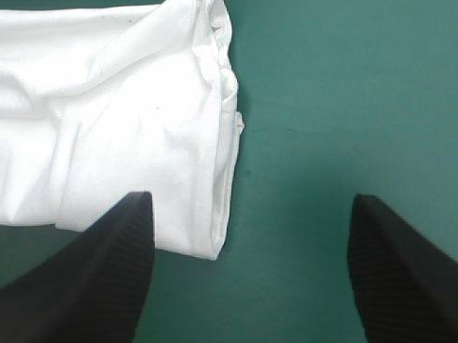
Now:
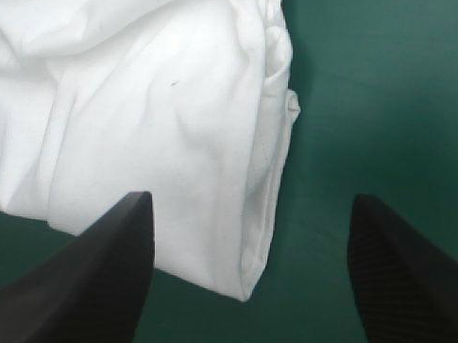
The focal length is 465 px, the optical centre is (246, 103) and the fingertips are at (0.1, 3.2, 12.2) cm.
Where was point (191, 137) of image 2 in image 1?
[175, 140]
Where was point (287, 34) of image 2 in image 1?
[233, 73]
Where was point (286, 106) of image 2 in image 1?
[235, 121]
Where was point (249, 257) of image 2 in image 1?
[214, 232]
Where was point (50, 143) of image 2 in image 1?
[59, 159]
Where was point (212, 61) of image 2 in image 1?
[184, 91]
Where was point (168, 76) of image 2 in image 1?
[153, 103]
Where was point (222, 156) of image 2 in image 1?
[197, 150]
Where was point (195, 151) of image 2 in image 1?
[177, 150]
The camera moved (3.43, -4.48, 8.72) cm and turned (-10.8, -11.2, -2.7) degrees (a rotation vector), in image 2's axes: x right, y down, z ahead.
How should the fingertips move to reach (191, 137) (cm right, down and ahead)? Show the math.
Same point in image 1: (175, 140)
Lens distortion: small
Without the rotation = (175, 140) rotated by (10.8, 11.2, 2.7) degrees = (267, 51)
Shift in y = 51 - 137 = -86 px
Pixels from centre = 51 - 103 = -52 px
Depth = (focal length * move down - pixels from centre * move ahead) / shift = (465 * (-4.48) - (-52) * 8.72) / (-86) = (-2083.2 - (-453.44)) / (-86) = -1629.76 / (-86) = 19.0 cm
Right of the camera = (x - centre x) * depth / focal length = (191 - 246) * 19.0 / 465 = -2.2 cm
Down from the camera = (y - centre y) * depth / focal length = (137 - 103) * 19.0 / 465 = 1.4 cm
Offset = (right, down, depth) - fingertips = (-2.2, 1.4, 19.0) - (0.1, 3.2, 12.2) = (-2.3, -1.8, 6.8) cm
If I closed now, would that point be between the fingertips? no
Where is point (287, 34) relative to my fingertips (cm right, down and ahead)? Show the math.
Same point in image 1: (233, 73)
Lens distortion: small
Without the rotation = (233, 73) rotated by (10.8, 11.2, 2.7) degrees = (330, -17)
Shift in y = -17 - 34 = -51 px
Pixels from centre = -17 - 103 = -120 px
Depth = (focal length * move down - pixels from centre * move ahead) / shift = (465 * (-4.48) - (-120) * 8.72) / (-51) = (-2083.2 - (-1046.4)) / (-51) = -1036.8 / (-51) = 20.3 cm
Right of the camera = (x - centre x) * depth / focal length = (287 - 246) * 20.3 / 465 = 1.8 cm
Down from the camera = (y - centre y) * depth / focal length = (34 - 103) * 20.3 / 465 = -3.0 cm
Offset = (right, down, depth) - fingertips = (1.8, -3.0, 20.3) - (0.1, 3.2, 12.2) = (1.7, -6.2, 8.1) cm
If I closed now, would that point be between the fingertips? no
